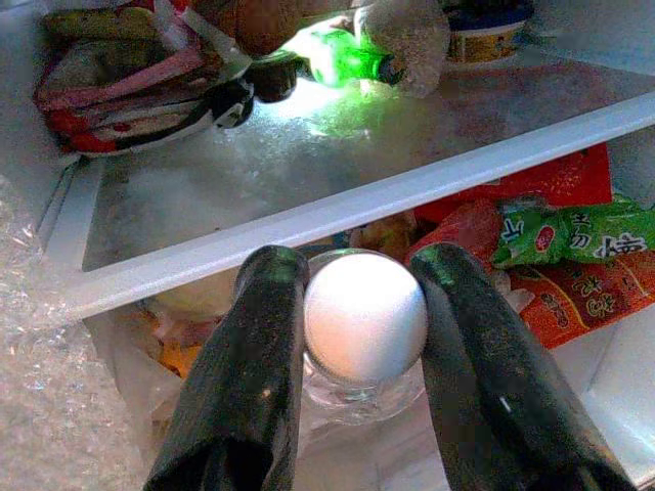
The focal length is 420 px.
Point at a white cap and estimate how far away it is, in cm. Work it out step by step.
Position in the image: (364, 302)
Opposite edges: (365, 253), (365, 382)
Span in the image = 382 - 253 = 129 px
Actual span ≈ 2.7 cm
Depth = focal length · actual span / span in the image = 420 · 2.7 / 129 = 8.8 cm
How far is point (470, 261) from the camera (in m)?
0.089
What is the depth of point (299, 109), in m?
0.469
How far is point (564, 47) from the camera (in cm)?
47.8
